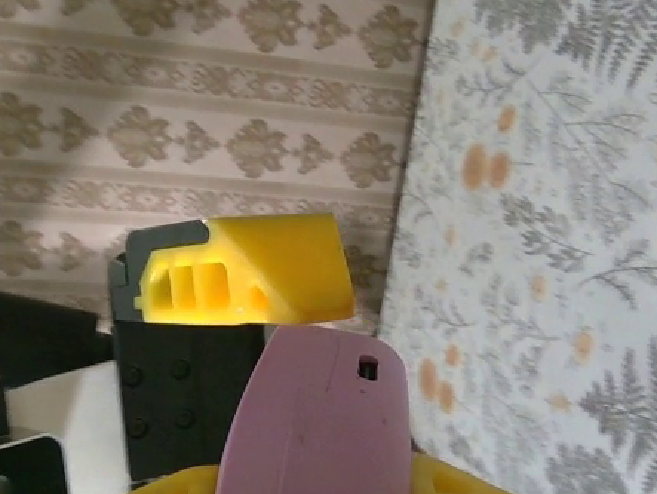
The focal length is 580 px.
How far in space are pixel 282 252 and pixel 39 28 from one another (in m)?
0.59

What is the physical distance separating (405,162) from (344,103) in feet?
0.35

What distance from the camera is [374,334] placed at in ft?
2.58

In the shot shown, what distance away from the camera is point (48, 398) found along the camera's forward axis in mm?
175

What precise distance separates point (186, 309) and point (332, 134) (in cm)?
57.5

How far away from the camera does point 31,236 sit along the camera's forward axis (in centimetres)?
65.1

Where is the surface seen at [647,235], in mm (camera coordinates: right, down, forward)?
(169, -6, 316)

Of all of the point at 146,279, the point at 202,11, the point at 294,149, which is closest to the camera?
the point at 146,279

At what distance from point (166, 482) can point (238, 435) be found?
0.01 m

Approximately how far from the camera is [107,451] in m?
0.18

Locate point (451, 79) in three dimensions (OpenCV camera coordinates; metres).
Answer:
(0.115, -0.157, 0.556)

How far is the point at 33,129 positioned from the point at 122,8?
0.534ft

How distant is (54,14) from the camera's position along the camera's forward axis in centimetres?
59.4

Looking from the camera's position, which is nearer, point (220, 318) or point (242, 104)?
point (220, 318)

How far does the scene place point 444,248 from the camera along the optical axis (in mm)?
543

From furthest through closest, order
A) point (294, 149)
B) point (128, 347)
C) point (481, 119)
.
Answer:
point (294, 149)
point (481, 119)
point (128, 347)

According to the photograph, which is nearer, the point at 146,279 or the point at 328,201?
the point at 146,279

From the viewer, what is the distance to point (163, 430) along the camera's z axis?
0.17 m

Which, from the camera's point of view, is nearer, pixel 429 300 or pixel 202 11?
pixel 429 300

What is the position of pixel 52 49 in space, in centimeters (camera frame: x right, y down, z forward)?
(-29.2, -20.9, 60.2)

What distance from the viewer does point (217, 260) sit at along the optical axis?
136 millimetres

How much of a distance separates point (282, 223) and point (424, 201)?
18.58 inches

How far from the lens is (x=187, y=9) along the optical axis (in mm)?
623
